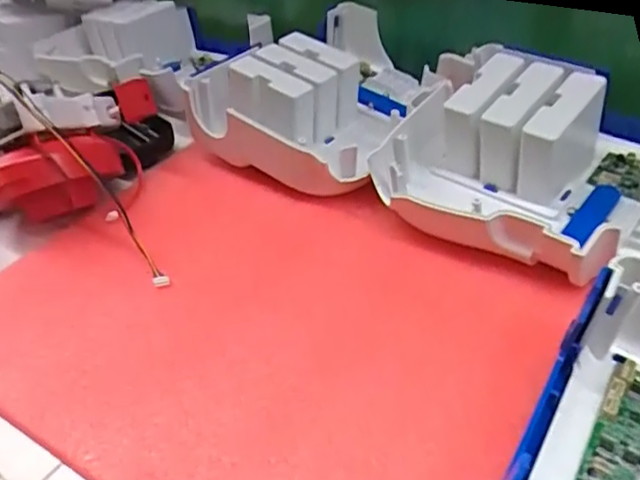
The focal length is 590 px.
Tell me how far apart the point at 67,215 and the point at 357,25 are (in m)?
0.279

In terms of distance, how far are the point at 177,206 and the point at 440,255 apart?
16.9 cm

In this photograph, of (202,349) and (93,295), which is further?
(93,295)

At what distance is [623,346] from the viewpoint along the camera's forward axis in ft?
0.804

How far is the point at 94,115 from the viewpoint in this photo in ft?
1.299

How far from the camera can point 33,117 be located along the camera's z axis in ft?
1.102

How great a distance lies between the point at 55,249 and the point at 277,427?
0.204 meters

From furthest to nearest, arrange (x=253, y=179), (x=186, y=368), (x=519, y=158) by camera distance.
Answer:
(x=253, y=179)
(x=519, y=158)
(x=186, y=368)

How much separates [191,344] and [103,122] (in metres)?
0.193

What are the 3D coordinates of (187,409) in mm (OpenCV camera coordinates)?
(-59, 75, 262)

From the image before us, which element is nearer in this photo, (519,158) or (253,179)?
(519,158)

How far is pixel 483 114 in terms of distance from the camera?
0.319m

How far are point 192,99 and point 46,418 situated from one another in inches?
9.16

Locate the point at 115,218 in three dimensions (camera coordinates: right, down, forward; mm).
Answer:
(-131, -14, 378)

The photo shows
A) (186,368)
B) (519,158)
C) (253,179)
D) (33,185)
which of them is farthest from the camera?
(253,179)

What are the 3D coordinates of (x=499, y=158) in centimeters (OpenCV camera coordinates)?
(10.0, -4.5, 33.0)

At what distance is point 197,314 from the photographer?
12.37 inches

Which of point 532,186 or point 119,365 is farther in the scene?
point 532,186

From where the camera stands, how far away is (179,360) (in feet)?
0.950

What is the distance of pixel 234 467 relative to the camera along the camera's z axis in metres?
0.238

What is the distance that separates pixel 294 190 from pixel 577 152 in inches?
6.62

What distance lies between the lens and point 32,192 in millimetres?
359

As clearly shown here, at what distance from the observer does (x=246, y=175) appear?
0.405 meters
